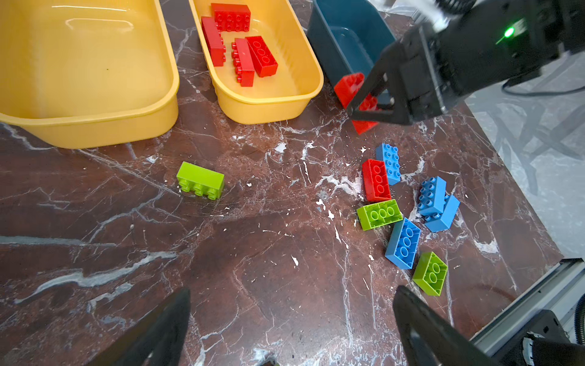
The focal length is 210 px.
<question>If the red lego seen at (263, 59) slid a bit rightward in the camera's view, would the room between it and the gripper become smaller or larger?
1: smaller 2: larger</question>
<answer>1</answer>
<question>Would the blue brick seen at (403, 243) have a smaller row number than the green lego seen at (202, 181) in an image array where row 0 is the top?
1: yes 2: no</question>
<answer>2</answer>
<question>When the green brick seen at (381, 214) is spotted before the red lego seen at (263, 59) during a straight side-to-side glance across the photo, toward which side, right or left, is the glance moving?
1: right 2: left</question>
<answer>2</answer>
<question>Would the green lego seen at (202, 181) be cut away before the middle if you cropped the photo bit by bit from its right side?
1: no 2: yes</question>
<answer>1</answer>
<question>If the green lego seen at (202, 181) were pulled directly toward the blue brick seen at (403, 243), would it move to the right or left in the image?
1: left 2: right</question>
<answer>2</answer>
<question>Quick one, camera's view: which side of the blue brick seen at (403, 243) is farther from the gripper, left or right?
1: left 2: right</question>
<answer>2</answer>
